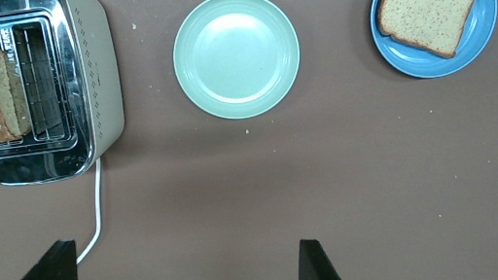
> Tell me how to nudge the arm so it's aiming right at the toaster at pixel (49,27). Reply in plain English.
7.0 inches to the left and 5.0 inches up to line up with the toaster.
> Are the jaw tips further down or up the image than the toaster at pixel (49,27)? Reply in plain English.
The jaw tips are further down in the image.
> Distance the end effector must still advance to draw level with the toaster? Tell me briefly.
The toaster is 11.0 inches ahead.
